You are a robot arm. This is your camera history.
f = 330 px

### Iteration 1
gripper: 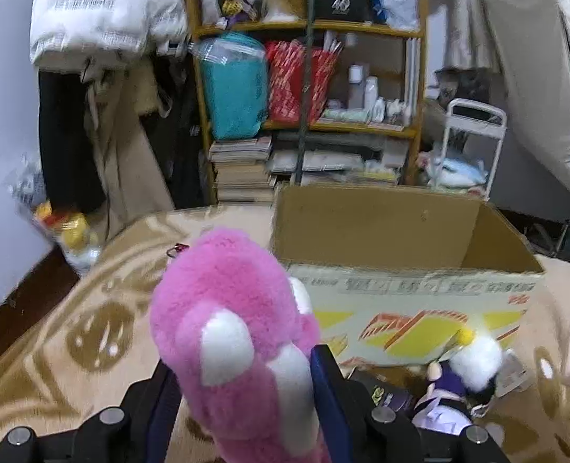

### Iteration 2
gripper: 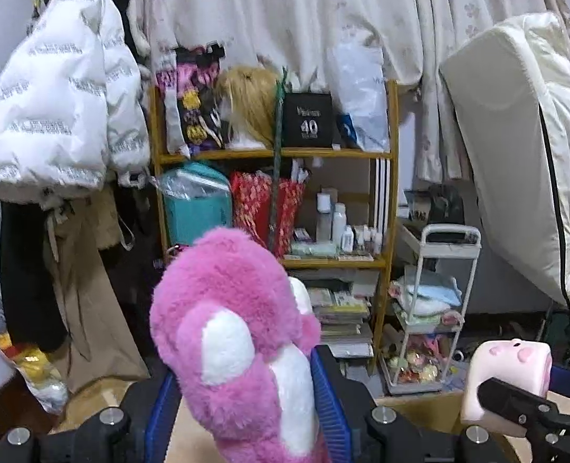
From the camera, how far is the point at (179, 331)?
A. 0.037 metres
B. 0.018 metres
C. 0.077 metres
C. 0.077 metres

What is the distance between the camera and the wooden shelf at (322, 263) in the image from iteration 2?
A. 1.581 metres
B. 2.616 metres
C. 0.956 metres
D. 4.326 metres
C. 0.956 metres

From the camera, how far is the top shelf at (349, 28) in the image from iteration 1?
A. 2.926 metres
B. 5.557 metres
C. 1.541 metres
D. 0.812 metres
D. 0.812 metres

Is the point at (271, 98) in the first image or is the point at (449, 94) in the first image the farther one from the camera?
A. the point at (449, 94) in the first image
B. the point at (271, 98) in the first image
B. the point at (271, 98) in the first image

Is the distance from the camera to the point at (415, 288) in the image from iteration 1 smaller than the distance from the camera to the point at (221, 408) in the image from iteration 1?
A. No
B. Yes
A. No

